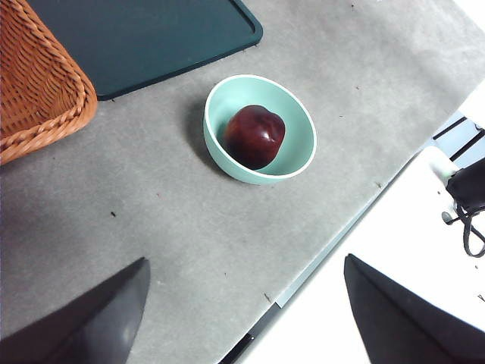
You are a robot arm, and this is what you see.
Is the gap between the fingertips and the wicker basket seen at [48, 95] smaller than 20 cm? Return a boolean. False
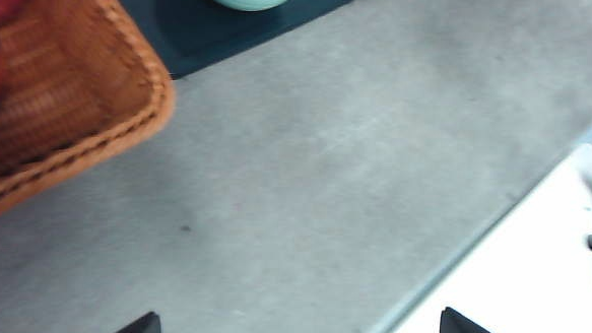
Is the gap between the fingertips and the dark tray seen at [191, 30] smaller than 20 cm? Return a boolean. False
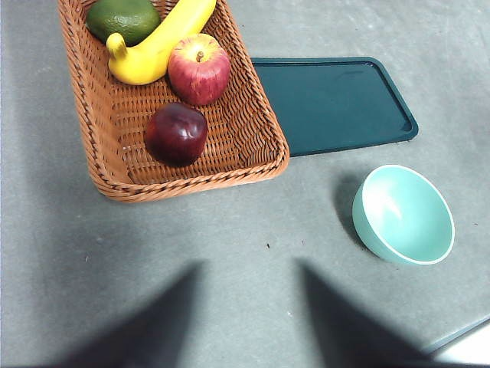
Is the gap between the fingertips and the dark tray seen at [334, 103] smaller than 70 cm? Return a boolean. True
